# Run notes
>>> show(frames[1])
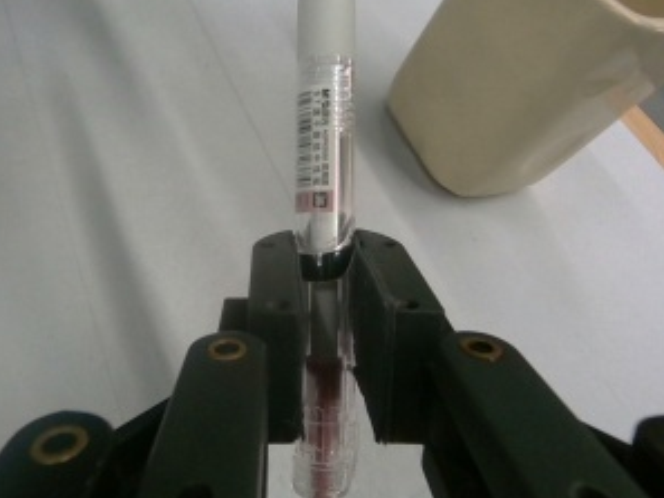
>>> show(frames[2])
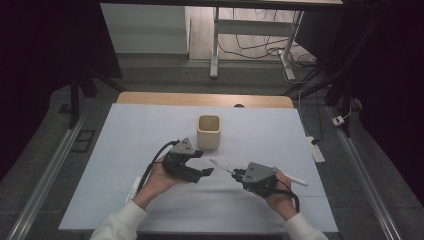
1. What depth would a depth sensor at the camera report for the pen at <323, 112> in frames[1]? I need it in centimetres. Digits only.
8.9
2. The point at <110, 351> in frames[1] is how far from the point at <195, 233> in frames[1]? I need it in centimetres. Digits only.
5.5
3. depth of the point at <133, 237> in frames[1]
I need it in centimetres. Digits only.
17.2
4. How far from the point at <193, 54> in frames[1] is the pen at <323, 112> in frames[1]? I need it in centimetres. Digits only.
17.5
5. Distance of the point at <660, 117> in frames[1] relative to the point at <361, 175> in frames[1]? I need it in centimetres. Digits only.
155.8
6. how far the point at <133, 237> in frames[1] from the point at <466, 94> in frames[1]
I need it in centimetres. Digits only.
15.5
